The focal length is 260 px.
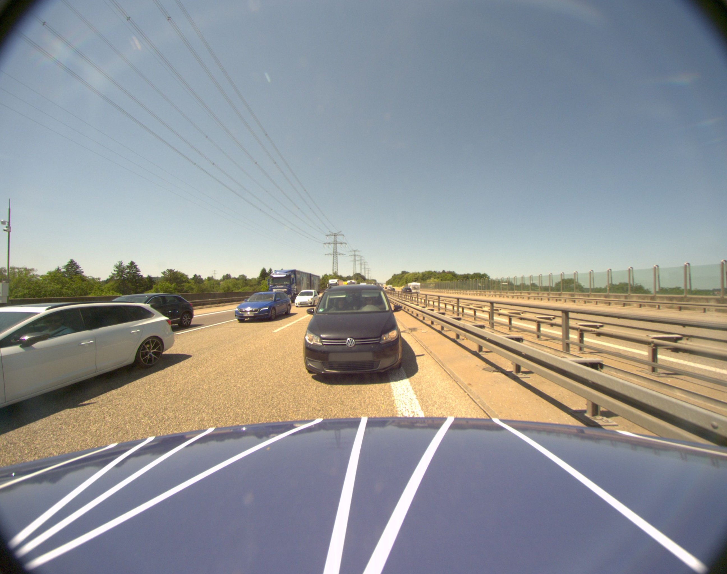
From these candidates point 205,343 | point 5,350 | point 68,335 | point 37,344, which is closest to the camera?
point 5,350

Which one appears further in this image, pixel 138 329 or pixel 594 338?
pixel 138 329

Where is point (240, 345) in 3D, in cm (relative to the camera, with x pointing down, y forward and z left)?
(171, 791, 386)

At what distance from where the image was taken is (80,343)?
4.08 meters

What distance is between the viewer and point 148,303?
9607 mm

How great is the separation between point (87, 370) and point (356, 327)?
14.3 ft

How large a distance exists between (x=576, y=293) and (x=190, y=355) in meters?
36.4

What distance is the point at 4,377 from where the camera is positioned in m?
3.16

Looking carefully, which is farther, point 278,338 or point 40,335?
point 278,338

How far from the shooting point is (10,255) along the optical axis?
39.0 feet

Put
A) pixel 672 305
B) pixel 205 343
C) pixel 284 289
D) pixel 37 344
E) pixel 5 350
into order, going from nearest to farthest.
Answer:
pixel 5 350
pixel 37 344
pixel 205 343
pixel 672 305
pixel 284 289

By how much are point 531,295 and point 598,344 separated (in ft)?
114

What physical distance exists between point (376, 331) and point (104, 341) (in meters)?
4.71

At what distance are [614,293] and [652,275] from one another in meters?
3.94

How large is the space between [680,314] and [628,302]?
169 inches

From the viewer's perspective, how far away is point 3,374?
10.4ft

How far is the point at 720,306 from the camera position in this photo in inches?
639

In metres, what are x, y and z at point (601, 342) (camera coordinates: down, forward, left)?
(0.98, 4.76, -4.41)

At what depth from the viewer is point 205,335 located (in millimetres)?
9808

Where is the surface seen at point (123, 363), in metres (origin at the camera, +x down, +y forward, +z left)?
(1.36, 4.71, 4.46)

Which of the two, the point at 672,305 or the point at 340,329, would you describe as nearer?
the point at 340,329

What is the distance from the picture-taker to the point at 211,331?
10.6m

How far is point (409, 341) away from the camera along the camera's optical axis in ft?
25.5
